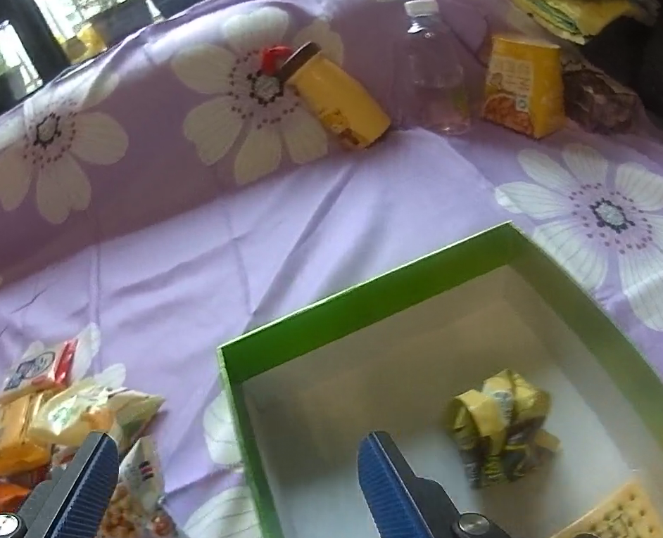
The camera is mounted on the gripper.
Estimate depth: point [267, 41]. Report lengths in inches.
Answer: 19.4
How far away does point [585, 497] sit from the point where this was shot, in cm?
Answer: 19.0
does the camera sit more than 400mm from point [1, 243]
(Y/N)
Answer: Y
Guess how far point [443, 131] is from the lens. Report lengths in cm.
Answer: 49.1
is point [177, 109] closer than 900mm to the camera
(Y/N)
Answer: Y
